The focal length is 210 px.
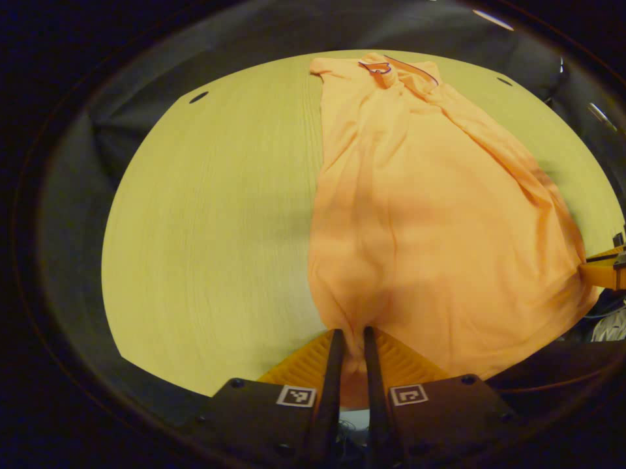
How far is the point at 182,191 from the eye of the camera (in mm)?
207

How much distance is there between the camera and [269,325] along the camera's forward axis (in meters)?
0.141

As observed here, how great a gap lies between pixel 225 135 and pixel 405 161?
0.228m

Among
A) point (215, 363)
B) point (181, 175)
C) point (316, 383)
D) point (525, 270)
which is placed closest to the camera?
point (316, 383)

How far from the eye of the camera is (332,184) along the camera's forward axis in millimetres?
167

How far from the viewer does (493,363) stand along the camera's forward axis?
0.085 metres

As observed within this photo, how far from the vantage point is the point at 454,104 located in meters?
0.178

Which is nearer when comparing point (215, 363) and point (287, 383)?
point (287, 383)

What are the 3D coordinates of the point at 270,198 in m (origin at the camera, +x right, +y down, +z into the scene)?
(-0.038, -0.036, 0.178)

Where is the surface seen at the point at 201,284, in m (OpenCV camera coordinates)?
(-0.102, 0.050, 0.162)

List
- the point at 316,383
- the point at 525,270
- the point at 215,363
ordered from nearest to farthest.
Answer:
the point at 316,383
the point at 525,270
the point at 215,363

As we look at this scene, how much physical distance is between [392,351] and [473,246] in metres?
0.109

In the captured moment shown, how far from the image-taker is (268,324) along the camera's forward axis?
14.1 cm

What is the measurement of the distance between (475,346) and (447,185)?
15.6 centimetres

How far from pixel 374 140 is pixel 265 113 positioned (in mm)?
163

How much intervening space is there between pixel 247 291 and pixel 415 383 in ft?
0.441

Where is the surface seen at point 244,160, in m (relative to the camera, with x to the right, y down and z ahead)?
(-0.076, -0.089, 0.202)

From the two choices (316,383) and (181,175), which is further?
(181,175)

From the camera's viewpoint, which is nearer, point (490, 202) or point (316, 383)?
point (316, 383)

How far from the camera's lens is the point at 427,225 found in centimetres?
13.8

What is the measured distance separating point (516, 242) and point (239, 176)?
0.272 metres

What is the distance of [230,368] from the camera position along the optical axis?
0.436 ft

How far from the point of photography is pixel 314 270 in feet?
0.483
